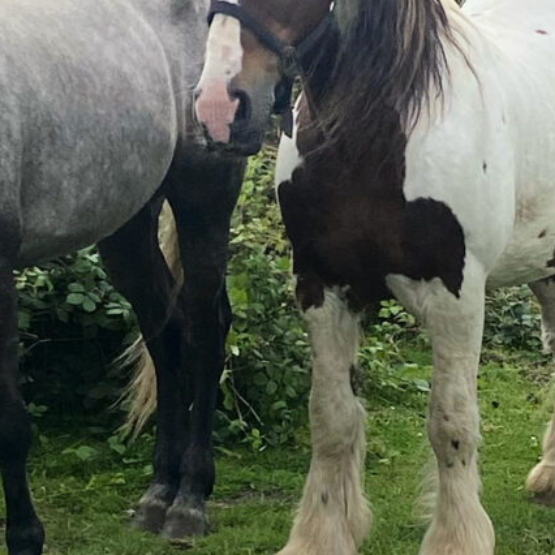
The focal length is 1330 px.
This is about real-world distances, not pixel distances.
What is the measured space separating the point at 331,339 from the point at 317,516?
555 mm

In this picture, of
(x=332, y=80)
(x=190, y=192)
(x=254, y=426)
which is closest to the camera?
(x=332, y=80)

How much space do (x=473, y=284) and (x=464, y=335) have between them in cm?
15

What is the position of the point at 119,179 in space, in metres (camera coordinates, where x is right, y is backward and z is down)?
(-0.51, -4.27, -0.32)

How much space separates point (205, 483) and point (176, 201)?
1004 mm

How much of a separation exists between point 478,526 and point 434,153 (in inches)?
45.1

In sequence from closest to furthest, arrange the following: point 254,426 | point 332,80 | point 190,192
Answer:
point 332,80
point 190,192
point 254,426

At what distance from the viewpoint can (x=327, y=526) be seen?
414cm

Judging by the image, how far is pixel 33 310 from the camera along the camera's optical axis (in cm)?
551

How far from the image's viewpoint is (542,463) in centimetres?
493

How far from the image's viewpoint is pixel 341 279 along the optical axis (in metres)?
3.97

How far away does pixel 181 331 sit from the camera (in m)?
4.93

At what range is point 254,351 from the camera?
5.54m

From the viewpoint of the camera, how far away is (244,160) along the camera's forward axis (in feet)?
15.6

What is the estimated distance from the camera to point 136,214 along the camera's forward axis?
466 cm

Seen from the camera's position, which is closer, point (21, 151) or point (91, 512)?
point (21, 151)

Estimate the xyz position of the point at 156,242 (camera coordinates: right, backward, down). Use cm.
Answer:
(-44, -490, -13)

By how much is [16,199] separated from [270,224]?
2526mm

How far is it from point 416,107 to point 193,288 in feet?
4.39

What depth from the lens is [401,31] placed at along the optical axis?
3.71 m

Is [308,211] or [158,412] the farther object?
[158,412]

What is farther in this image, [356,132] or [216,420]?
[216,420]

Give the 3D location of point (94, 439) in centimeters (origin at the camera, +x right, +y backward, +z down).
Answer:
(-75, -554, 66)
